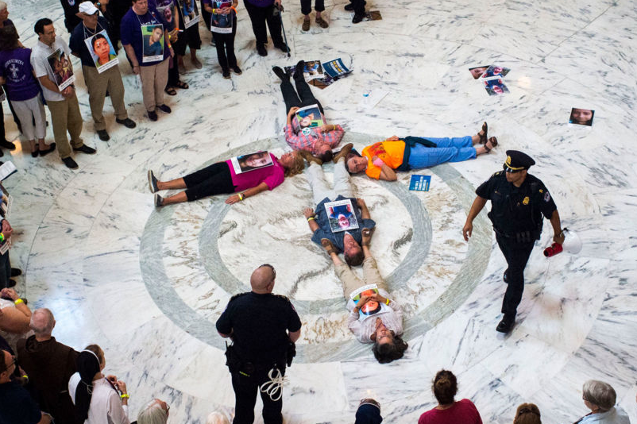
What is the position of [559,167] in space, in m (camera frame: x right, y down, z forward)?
(2.40, -0.44, 8.47)

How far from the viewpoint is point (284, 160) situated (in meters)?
8.35

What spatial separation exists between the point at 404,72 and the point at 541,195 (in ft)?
13.9

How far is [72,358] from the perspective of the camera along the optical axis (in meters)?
5.35

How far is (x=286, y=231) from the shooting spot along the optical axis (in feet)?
26.0

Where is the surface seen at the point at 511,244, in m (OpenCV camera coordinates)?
(1.45, 0.24, 6.40)

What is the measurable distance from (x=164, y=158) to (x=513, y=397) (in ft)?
14.8

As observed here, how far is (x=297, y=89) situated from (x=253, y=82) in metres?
0.74

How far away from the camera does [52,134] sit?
30.8 feet

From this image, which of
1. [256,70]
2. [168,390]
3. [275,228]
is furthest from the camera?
[256,70]

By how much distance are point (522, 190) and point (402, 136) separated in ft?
9.66

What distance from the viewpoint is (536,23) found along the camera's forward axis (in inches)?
429

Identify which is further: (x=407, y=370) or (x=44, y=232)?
(x=44, y=232)

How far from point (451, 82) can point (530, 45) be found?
1347 millimetres

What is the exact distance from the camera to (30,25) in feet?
36.8

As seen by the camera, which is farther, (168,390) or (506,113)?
(506,113)

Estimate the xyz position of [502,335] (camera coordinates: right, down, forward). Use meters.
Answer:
(1.47, 0.99, 6.83)

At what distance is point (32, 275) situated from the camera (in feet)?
25.0

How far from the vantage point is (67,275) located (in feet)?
25.0

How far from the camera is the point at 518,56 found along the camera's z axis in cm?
1029

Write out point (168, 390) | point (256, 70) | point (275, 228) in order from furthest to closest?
point (256, 70) → point (275, 228) → point (168, 390)

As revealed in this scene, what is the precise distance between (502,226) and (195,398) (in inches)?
105
